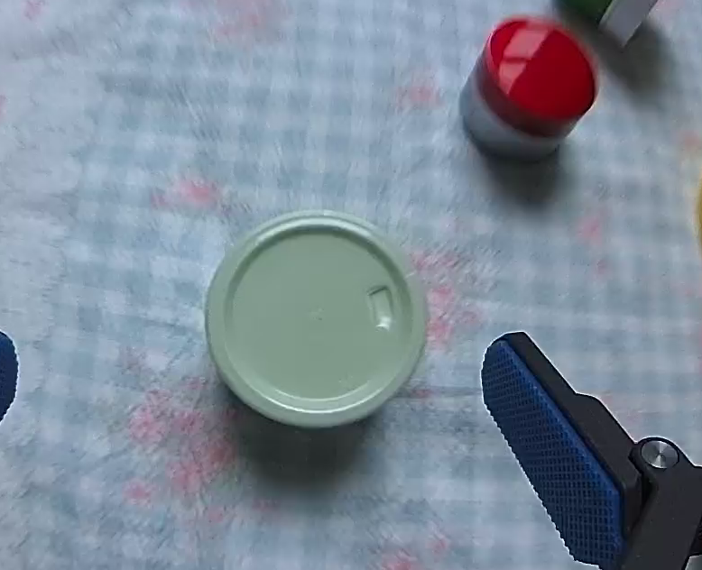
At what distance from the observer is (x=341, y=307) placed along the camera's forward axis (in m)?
0.174

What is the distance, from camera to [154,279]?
0.200 m

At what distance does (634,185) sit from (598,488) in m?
0.208

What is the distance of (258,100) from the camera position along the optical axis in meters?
0.226

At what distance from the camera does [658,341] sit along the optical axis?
8.89 inches

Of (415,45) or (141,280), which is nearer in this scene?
(141,280)

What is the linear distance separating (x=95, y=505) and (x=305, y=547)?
7.6 cm

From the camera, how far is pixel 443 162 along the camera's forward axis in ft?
0.760

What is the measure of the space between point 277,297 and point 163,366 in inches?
2.21

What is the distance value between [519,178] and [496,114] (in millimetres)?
32

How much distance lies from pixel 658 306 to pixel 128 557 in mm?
241

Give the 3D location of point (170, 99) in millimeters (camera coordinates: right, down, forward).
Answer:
(-77, -79, 220)

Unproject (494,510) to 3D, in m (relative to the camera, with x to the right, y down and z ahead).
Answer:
(0.058, 0.089, 0.199)

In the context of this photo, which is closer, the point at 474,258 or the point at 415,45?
the point at 474,258

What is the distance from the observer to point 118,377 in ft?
0.620

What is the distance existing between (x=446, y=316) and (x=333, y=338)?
6.1cm

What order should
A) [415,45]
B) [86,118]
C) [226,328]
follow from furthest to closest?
[415,45] > [86,118] > [226,328]

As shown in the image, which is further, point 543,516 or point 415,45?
point 415,45

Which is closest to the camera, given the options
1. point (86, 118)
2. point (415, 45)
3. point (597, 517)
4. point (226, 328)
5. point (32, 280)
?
point (597, 517)

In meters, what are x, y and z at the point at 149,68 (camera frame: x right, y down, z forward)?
(-0.089, -0.096, 0.223)

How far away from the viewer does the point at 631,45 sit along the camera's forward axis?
0.270 meters

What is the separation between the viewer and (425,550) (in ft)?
0.628

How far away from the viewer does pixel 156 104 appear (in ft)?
0.718
